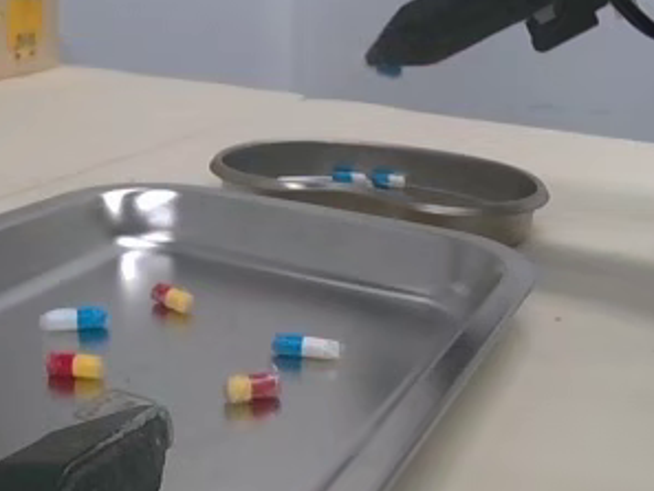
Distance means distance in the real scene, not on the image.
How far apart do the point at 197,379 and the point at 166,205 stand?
5.76 inches

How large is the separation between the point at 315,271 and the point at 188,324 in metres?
0.072

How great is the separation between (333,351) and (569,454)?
9.3cm

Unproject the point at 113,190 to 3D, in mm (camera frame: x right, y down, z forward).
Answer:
(-96, -23, 406)

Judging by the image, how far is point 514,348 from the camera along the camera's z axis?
308 millimetres

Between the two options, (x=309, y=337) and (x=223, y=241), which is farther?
(x=223, y=241)

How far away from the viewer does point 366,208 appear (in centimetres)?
42.2

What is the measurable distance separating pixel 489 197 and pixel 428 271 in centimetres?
14.2

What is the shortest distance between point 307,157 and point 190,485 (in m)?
0.320

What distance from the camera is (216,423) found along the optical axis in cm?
25.6

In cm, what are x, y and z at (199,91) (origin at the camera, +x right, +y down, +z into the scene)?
(-10.8, -12.9, 77.3)

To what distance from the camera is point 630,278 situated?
0.385 metres

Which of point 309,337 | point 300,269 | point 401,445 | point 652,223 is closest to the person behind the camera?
point 401,445

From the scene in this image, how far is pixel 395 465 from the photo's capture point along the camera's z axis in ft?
0.661

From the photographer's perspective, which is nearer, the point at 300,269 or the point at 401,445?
the point at 401,445

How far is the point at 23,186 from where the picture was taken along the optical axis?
485mm

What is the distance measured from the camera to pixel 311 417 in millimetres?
261

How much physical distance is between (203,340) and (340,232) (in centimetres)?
9.3

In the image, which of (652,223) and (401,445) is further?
(652,223)

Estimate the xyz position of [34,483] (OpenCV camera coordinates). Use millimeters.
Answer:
(-24, 20, 72)

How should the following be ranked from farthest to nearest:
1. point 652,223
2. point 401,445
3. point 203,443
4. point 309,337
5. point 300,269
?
point 652,223 > point 300,269 > point 309,337 > point 203,443 > point 401,445

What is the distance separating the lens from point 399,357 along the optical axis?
0.990 ft

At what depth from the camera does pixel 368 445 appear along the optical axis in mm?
207
